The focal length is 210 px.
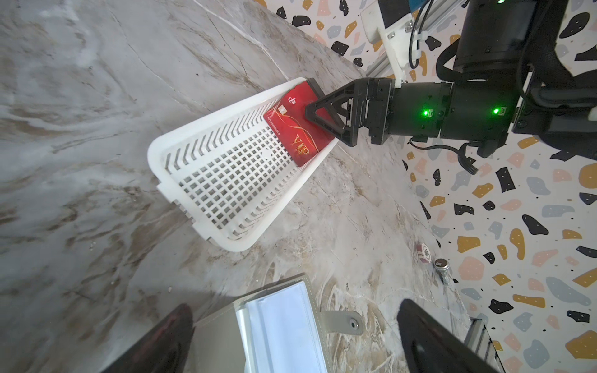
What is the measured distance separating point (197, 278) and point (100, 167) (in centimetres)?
11.0

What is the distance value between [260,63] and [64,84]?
0.24 meters

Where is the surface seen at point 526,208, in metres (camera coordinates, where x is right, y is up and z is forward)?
(0.517, -0.029, 0.466)

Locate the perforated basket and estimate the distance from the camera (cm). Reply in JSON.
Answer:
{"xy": [155, 155], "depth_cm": 15.0}

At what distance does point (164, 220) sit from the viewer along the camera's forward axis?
17.5 centimetres

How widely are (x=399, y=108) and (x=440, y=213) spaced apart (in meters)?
0.47

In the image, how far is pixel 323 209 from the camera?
30.4 centimetres

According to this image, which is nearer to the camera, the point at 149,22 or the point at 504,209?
the point at 149,22

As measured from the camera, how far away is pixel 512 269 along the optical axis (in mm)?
485

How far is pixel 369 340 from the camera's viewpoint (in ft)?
0.89

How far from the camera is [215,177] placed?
8.39 inches

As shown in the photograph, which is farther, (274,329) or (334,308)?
(334,308)

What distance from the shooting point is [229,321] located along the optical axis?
0.585ft

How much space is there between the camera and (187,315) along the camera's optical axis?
9.0 centimetres

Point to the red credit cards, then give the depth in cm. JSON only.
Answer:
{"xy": [290, 129], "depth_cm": 28.9}

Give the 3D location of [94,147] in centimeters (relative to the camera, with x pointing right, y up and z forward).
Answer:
(-15.6, 3.4, 16.3)

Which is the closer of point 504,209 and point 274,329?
point 274,329

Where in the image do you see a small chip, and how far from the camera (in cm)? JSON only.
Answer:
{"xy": [423, 250], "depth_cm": 43.8}

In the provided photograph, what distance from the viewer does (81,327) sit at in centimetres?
12.7

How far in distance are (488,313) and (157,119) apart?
771mm
